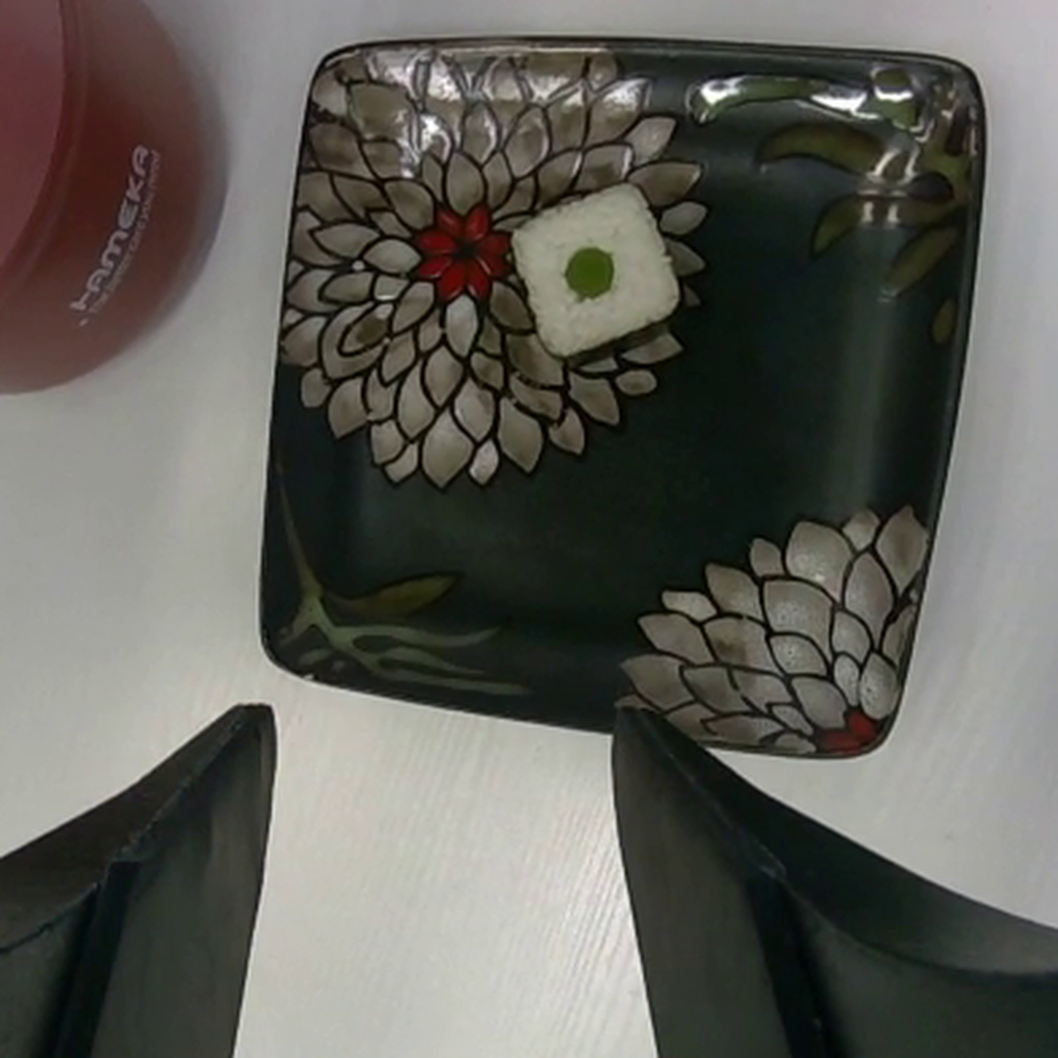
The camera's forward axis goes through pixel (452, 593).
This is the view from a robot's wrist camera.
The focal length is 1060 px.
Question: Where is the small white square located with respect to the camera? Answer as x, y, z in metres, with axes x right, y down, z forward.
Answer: [0.039, -0.091, 0.292]

